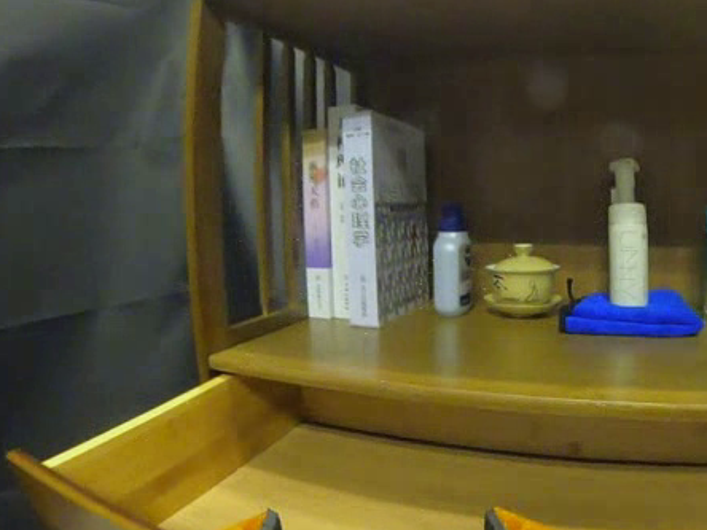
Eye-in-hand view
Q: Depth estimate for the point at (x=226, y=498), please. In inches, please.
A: It's about 14.8 inches away.
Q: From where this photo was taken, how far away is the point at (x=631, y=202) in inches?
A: Approximately 20.8 inches.
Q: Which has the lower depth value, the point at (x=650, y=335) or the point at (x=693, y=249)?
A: That's the point at (x=650, y=335).
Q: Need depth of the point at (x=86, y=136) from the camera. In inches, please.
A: About 36.5 inches.
